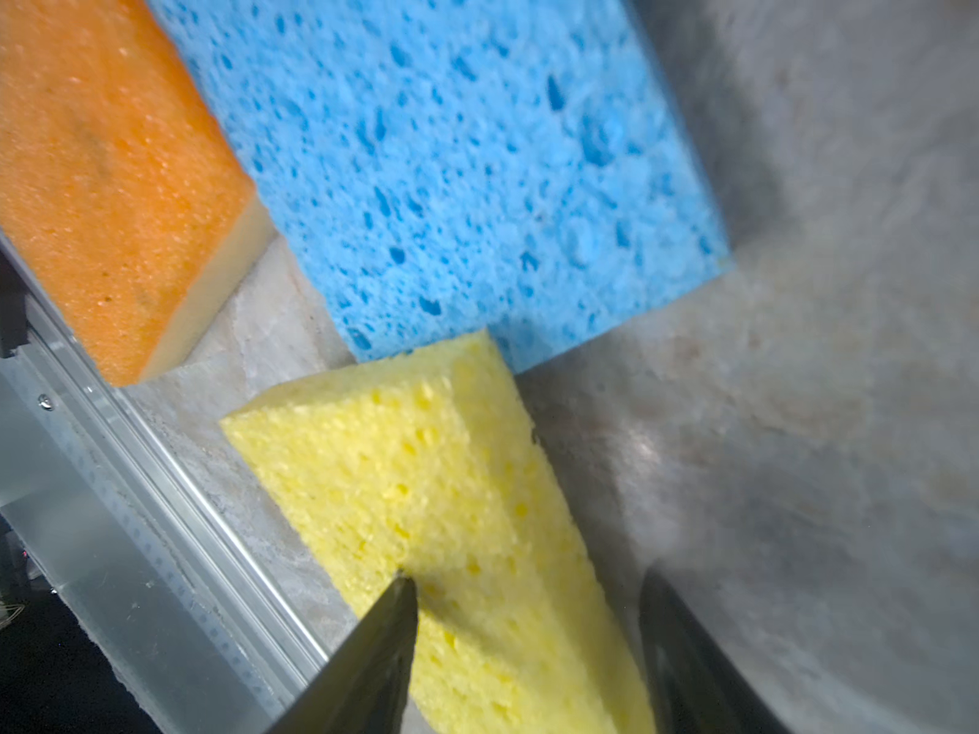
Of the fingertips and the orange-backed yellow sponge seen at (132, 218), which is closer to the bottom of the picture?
The fingertips
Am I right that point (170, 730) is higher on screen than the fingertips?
No
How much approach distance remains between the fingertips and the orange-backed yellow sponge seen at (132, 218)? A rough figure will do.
0.04 m
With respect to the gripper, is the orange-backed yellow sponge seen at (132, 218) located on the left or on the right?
Left
